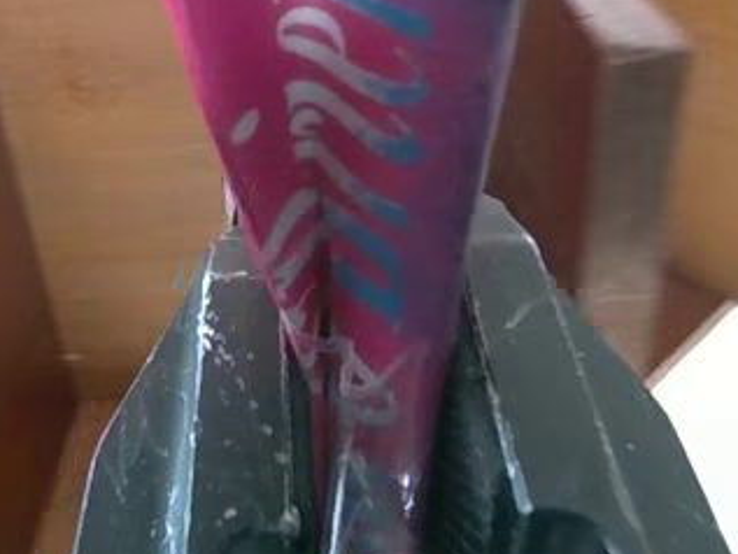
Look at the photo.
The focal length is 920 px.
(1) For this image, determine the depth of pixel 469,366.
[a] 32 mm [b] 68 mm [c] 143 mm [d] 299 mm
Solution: [b] 68 mm
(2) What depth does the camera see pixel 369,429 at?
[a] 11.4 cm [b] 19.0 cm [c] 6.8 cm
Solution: [c] 6.8 cm
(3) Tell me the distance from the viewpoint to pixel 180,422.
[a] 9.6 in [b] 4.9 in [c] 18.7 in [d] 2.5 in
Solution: [d] 2.5 in
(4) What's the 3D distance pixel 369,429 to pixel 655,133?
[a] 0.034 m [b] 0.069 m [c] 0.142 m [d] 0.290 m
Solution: [b] 0.069 m
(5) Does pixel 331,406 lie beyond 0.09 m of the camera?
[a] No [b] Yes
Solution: [a] No
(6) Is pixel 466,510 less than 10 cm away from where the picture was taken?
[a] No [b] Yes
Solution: [b] Yes
